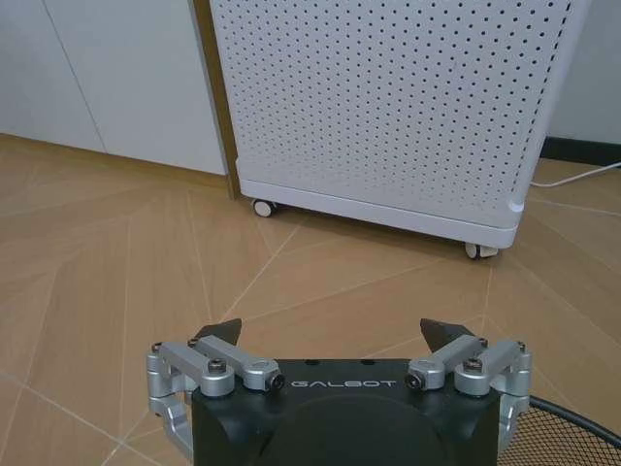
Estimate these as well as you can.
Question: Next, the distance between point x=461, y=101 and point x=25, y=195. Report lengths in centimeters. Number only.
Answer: 111.0

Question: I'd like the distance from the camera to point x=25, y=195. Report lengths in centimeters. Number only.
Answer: 103.6

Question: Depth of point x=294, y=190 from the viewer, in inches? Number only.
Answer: 31.0

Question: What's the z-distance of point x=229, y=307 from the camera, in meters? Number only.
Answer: 0.675

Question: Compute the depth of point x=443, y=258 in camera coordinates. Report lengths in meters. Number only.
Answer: 0.741

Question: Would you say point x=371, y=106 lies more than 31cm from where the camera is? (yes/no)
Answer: Yes

